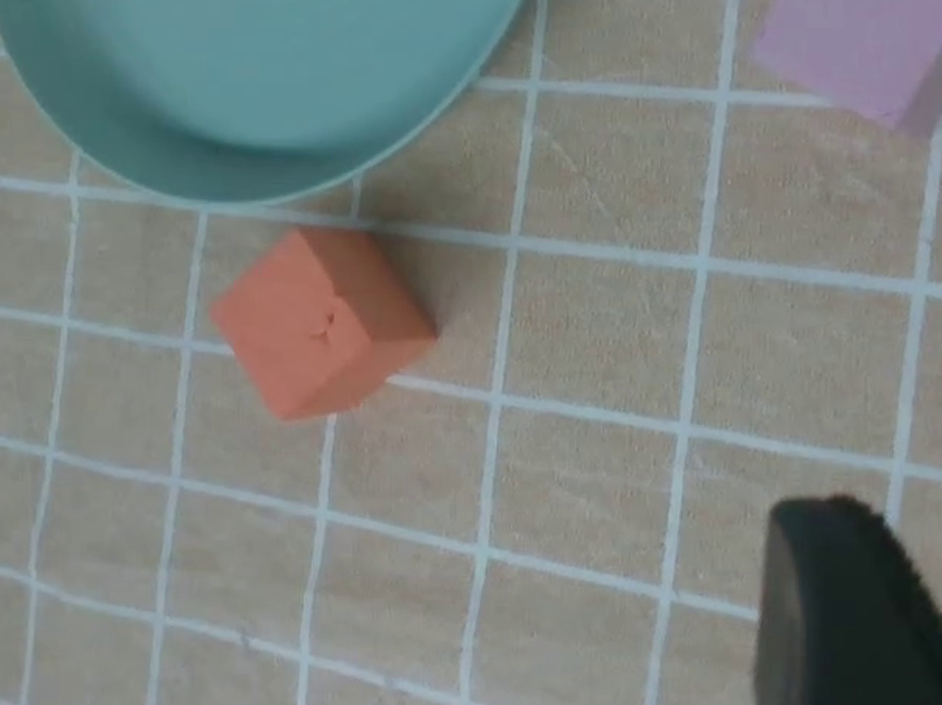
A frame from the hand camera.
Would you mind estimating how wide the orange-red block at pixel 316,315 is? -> 4.6 centimeters, roughly.
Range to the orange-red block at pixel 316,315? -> Estimated at 35.1 centimeters.
